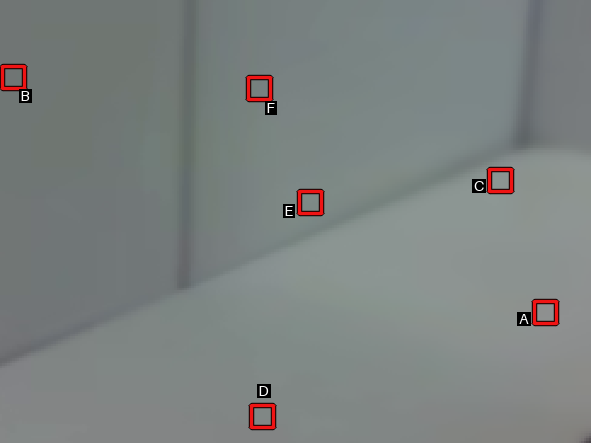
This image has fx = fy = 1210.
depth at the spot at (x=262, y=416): 552 millimeters
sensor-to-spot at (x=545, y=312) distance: 699 millimeters
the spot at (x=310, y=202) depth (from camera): 745 millimeters
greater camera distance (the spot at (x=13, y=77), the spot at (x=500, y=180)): the spot at (x=500, y=180)
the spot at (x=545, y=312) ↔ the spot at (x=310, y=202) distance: 148 millimeters
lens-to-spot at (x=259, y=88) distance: 659 millimeters
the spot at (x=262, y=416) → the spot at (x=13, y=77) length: 187 millimeters
